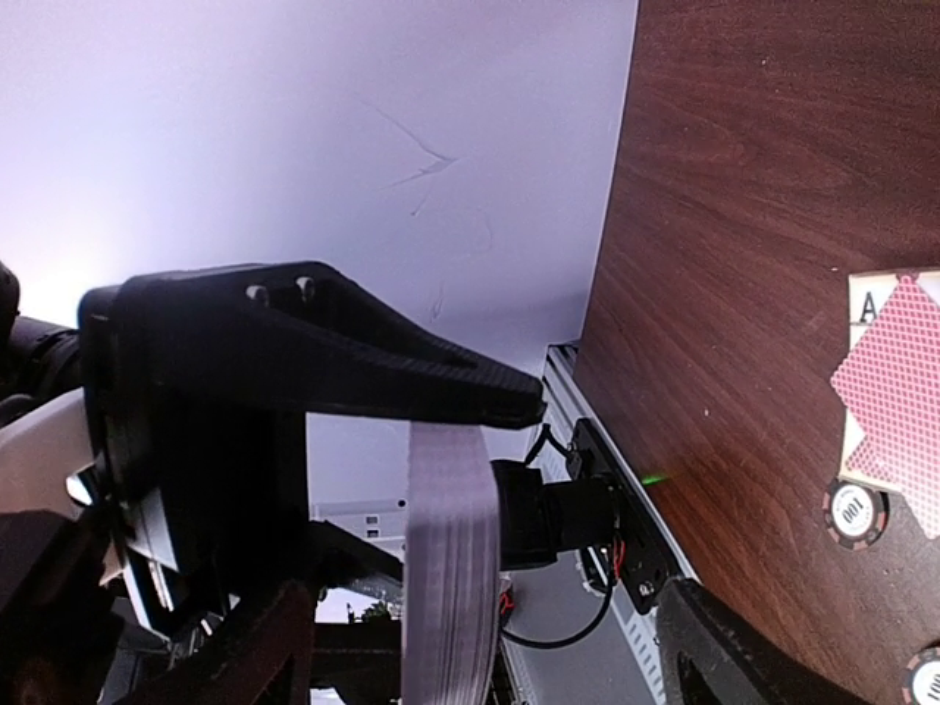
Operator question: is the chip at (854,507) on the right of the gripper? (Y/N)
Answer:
Y.
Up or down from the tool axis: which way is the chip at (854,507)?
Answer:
Down.
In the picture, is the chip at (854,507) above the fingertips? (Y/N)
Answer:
Y.
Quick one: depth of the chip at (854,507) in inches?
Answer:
7.3 inches.
